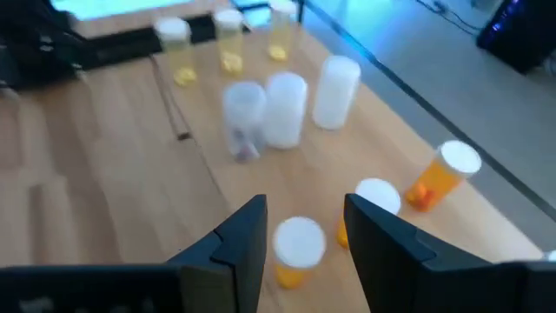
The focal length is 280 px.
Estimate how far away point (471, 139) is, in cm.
168.6
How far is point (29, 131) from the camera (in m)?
0.419
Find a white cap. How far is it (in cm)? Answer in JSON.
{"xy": [375, 189], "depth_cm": 16.4}
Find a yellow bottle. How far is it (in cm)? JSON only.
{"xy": [228, 16], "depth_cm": 26.7}
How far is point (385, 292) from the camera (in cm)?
7.4
